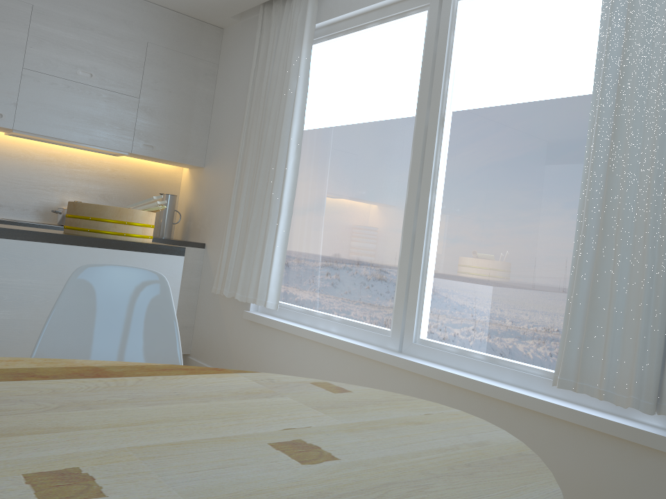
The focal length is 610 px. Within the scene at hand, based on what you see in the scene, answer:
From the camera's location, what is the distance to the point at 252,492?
0.73m

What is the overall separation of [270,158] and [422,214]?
51.9 inches

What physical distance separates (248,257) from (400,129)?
134 centimetres

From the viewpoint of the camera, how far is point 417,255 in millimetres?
3119

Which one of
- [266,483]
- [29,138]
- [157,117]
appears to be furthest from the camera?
[157,117]

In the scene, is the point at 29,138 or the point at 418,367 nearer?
the point at 418,367

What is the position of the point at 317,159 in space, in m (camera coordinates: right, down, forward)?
(-0.10, -0.58, 3.91)

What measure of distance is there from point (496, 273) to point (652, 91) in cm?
101

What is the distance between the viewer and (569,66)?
8.47 ft

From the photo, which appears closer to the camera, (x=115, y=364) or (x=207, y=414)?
(x=207, y=414)

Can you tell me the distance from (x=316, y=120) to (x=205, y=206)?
136 centimetres

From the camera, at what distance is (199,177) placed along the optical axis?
4963 mm

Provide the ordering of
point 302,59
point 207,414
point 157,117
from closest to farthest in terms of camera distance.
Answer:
point 207,414, point 302,59, point 157,117

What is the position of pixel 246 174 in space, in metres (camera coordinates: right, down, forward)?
(-0.60, -0.52, 4.23)

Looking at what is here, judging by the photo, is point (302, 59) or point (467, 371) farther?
point (302, 59)

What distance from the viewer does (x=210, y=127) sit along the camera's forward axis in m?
4.91

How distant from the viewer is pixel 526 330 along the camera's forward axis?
2.64 meters

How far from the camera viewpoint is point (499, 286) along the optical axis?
276 centimetres

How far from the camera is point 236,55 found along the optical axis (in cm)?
470

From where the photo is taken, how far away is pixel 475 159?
293cm

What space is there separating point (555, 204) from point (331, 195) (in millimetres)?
1523

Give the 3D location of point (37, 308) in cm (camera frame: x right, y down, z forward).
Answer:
(-112, 22, 236)

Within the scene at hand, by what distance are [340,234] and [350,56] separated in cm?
112
